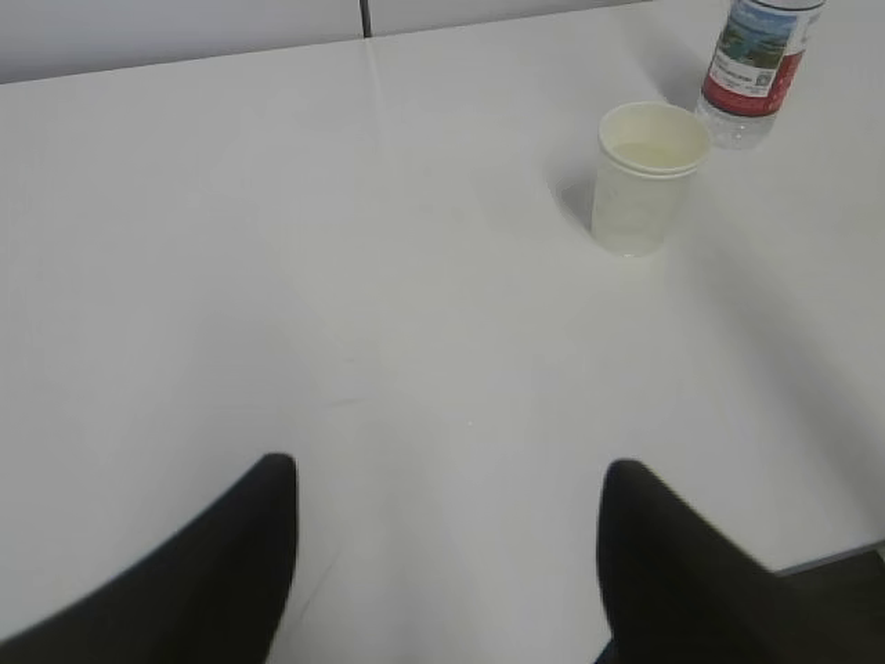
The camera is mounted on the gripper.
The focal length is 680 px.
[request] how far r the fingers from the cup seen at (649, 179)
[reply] 13.6 inches
